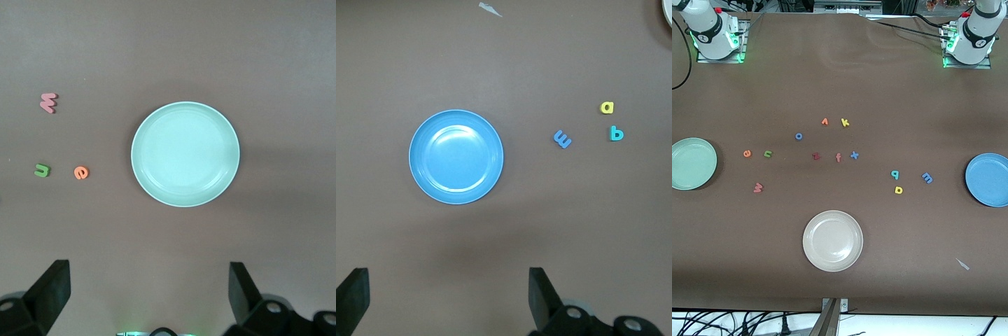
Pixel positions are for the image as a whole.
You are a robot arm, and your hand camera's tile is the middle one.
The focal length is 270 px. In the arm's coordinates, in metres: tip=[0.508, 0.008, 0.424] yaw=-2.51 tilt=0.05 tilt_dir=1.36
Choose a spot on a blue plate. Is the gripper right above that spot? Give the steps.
Blue plate: at (456, 157)
Where the gripper would land: (470, 175)
Gap right in the picture ≈ -0.030 m
Gap up in the picture ≈ 0.038 m
Picture right, in the arm's axes = (cos(yaw), sin(yaw)) = (cos(-2.51), sin(-2.51)) = (-0.807, -0.590)
Picture up, in the arm's axes = (-sin(yaw), cos(yaw)) = (0.590, -0.807)
Move = gap right × picture right + gap up × picture up = -0.030 × (-0.807, -0.590) + 0.038 × (0.590, -0.807) = (0.047, -0.013) m
Goal = tip + move = (0.508, 0.008) + (0.047, -0.013) = (0.555, -0.005) m
Length of the move = √(0.047² + (-0.013)²) = 0.049 m
Lined up (within 0.02 m)? 0.049 ≥ 0.02, so no
